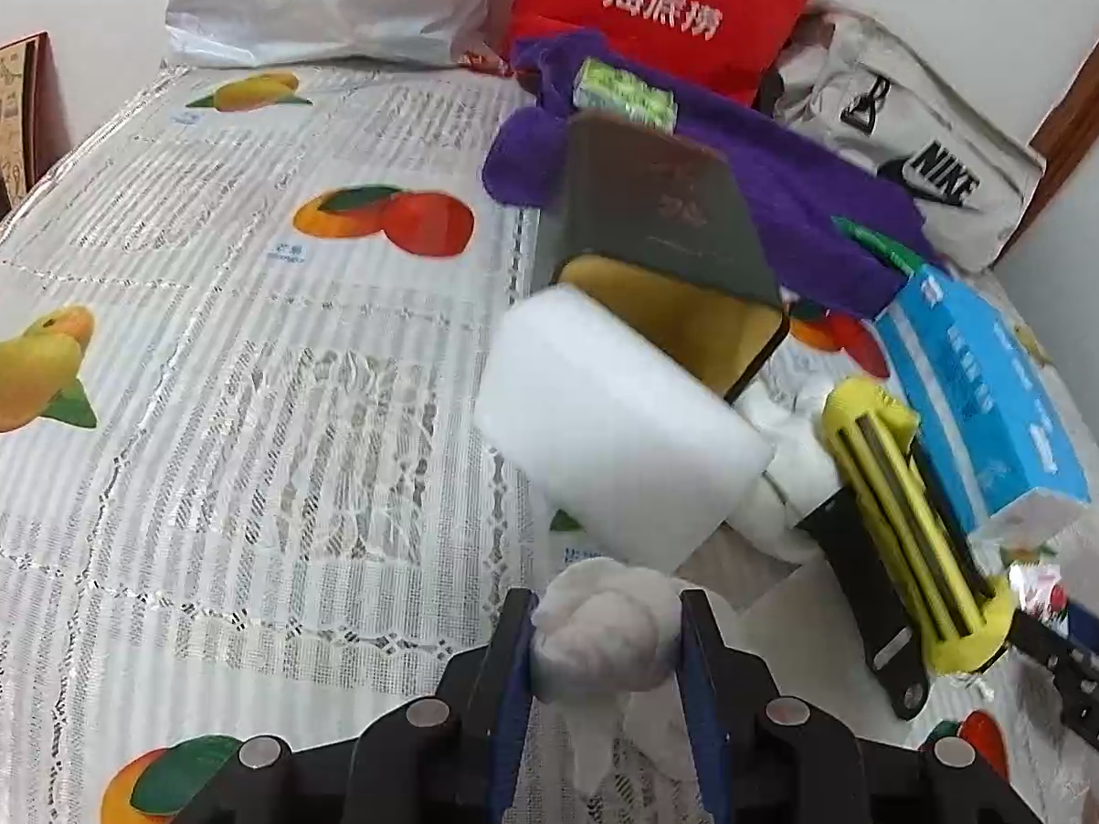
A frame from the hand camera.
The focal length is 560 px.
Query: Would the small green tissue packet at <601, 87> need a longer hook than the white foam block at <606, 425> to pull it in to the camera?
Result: yes
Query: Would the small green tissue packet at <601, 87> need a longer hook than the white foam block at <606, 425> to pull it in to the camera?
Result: yes
